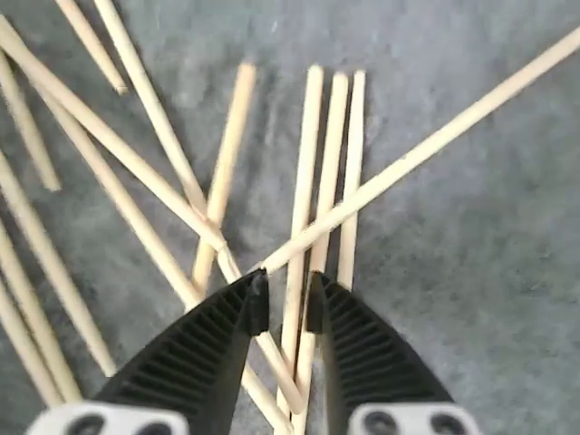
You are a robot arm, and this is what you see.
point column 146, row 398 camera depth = 8.0 cm
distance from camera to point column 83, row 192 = 15.6 cm
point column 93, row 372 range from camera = 16.0 cm
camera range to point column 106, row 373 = 15.8 cm
